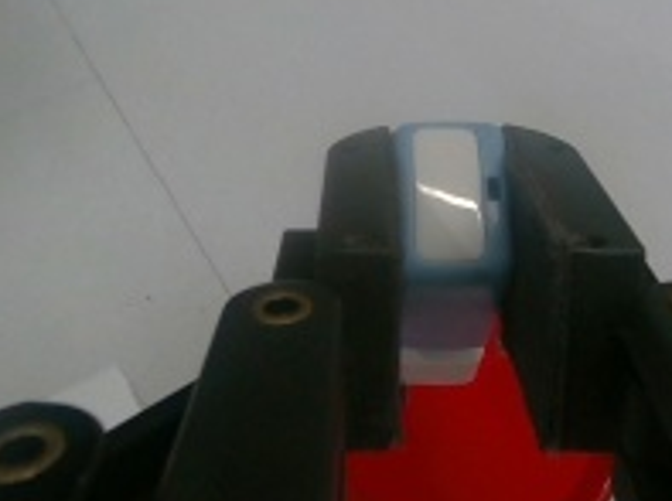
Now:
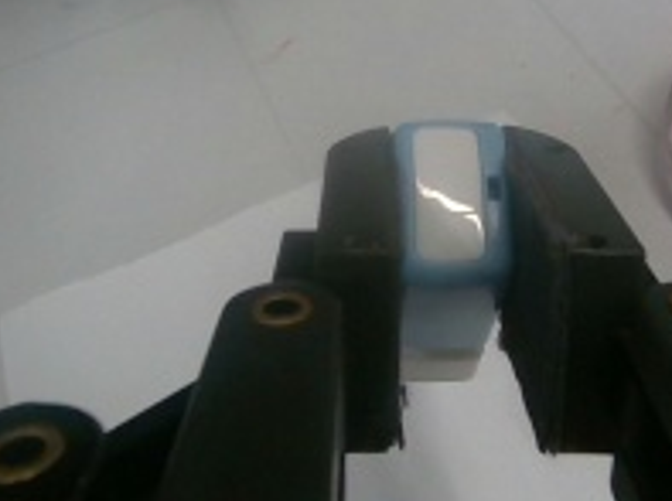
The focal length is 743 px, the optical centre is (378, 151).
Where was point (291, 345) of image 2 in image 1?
on the gripper
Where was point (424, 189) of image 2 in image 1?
moved
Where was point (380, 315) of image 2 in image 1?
on the gripper
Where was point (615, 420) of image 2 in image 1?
on the gripper
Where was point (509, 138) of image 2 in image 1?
on the gripper
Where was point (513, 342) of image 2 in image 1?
on the gripper
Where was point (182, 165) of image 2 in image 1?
out of view
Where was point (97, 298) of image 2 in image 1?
out of view
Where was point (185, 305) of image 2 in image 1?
out of view
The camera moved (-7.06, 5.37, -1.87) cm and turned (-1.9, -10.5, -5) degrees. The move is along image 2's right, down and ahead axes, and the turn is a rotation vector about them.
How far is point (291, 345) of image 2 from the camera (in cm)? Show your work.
Match in image 1: it moves with the camera, so can't triangulate
Estimated depth ≈ 6.6 cm
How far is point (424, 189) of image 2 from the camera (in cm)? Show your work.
Match in image 1: it moved, so can't triangulate
Estimated depth ≈ 9.4 cm
